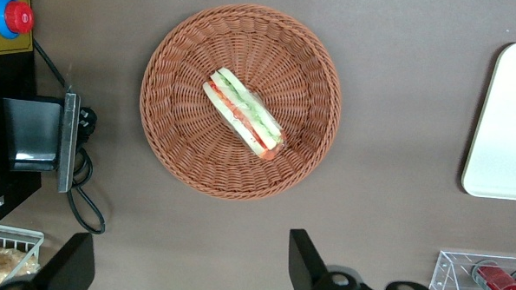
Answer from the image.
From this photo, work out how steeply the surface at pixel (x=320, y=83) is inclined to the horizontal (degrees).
62

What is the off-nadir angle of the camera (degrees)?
19

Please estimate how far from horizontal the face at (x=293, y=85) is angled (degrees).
5

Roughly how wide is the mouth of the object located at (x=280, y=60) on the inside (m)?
0.28

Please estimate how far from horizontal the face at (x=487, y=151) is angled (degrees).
1

